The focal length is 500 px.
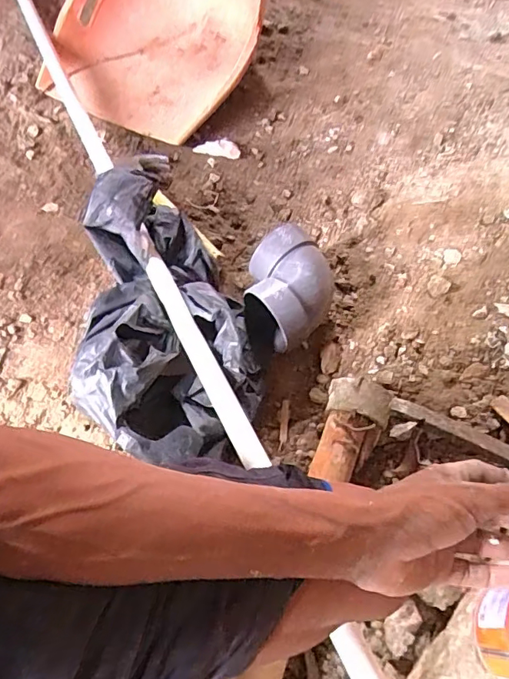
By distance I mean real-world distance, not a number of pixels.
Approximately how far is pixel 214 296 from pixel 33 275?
0.31 m

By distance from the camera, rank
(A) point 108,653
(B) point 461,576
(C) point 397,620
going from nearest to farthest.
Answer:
1. (A) point 108,653
2. (B) point 461,576
3. (C) point 397,620

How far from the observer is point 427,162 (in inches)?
33.71

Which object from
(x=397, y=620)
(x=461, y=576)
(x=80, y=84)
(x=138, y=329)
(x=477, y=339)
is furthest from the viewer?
(x=80, y=84)

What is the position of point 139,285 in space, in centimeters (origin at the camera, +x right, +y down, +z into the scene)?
(-15.4, -7.2, 67.4)

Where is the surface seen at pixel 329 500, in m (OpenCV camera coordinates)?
(0.047, 0.100, 0.315)

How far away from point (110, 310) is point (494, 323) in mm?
511

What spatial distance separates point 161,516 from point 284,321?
353 mm

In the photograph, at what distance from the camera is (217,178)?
2.780ft

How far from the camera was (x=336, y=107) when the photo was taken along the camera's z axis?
93.2cm

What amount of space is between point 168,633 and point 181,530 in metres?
0.07

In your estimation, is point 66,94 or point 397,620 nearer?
point 397,620

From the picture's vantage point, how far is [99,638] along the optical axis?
29.2 cm

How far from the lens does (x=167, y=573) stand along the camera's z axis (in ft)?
0.97

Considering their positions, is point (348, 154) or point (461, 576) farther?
point (348, 154)

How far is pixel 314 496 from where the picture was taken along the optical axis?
317mm

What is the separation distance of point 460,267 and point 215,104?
48.9 cm

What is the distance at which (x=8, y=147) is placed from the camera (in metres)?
0.90

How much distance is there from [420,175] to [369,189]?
90mm

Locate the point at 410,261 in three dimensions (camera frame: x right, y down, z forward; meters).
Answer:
(0.232, -0.115, 0.746)

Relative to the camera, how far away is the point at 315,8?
113.1 cm

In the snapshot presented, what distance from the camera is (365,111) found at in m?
0.93
